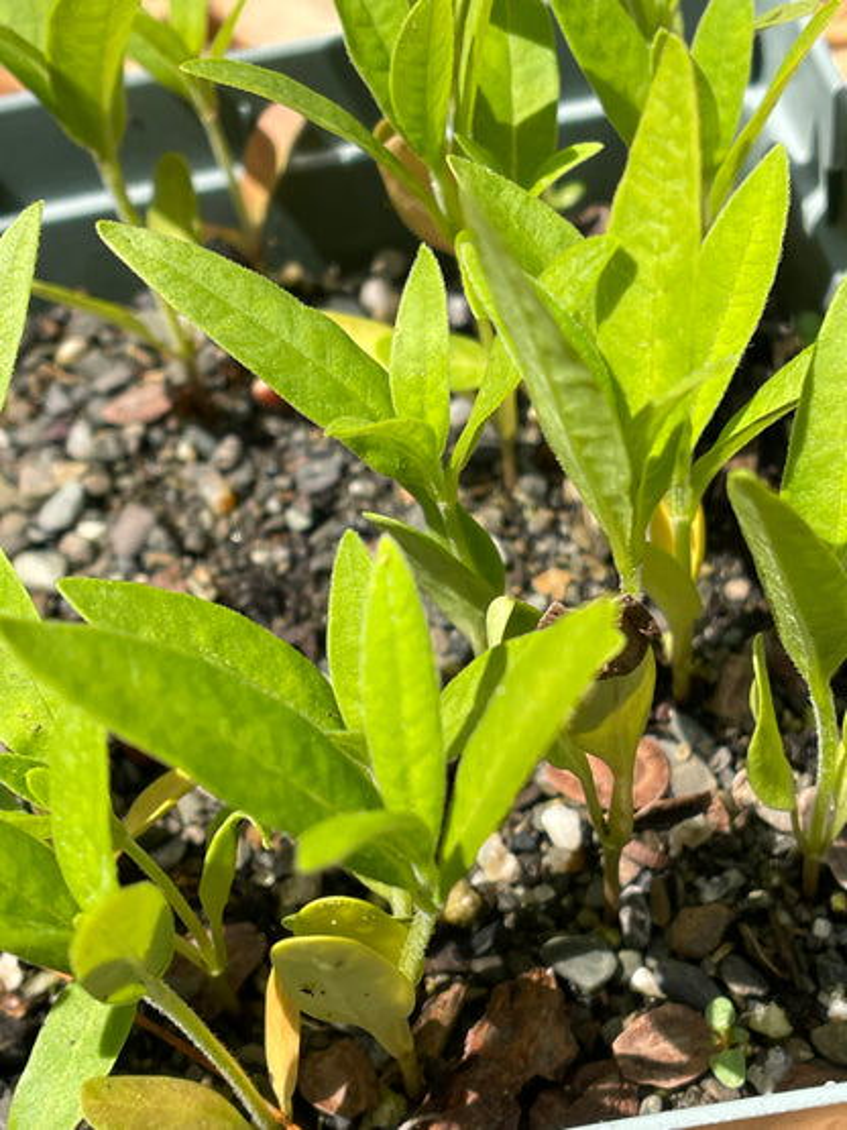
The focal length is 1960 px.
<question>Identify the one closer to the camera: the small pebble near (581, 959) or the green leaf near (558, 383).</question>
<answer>green leaf</answer>
